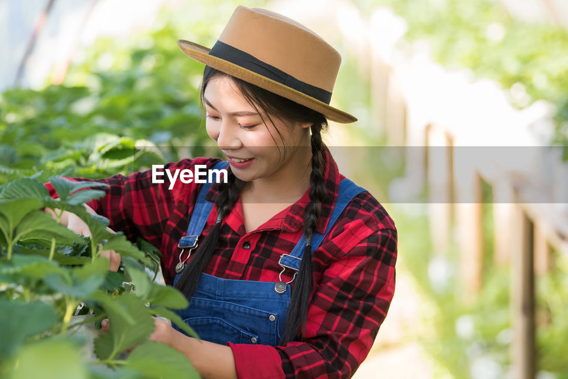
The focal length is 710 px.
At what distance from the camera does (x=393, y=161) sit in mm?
9696

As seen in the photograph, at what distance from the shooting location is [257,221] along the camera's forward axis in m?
1.50

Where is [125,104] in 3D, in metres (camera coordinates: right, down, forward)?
(-0.70, -0.37, 3.08)

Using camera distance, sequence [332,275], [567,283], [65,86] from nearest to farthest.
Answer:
[332,275] < [65,86] < [567,283]

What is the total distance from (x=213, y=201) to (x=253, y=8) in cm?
42

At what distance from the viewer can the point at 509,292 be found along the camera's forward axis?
633 cm

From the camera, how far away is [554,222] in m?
3.85

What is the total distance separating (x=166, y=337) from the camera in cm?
104

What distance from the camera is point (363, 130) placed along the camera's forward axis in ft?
35.0

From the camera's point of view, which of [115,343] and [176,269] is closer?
[115,343]

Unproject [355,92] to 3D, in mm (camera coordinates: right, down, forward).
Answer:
(1225, -1651, 12168)

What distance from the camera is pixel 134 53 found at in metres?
4.65

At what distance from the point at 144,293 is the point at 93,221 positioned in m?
0.15

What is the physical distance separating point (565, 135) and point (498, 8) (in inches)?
247

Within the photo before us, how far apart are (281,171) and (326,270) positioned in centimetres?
27

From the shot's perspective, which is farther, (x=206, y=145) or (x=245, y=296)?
(x=206, y=145)

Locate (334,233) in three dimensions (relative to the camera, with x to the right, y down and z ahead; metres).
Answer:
(0.10, 0.08, 1.36)

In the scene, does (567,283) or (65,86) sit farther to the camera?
(567,283)

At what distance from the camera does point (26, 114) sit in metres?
3.05

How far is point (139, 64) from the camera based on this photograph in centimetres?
462

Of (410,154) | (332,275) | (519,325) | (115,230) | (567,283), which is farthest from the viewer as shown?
(410,154)

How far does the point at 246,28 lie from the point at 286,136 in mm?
229

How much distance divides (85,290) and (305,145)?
3.01 ft
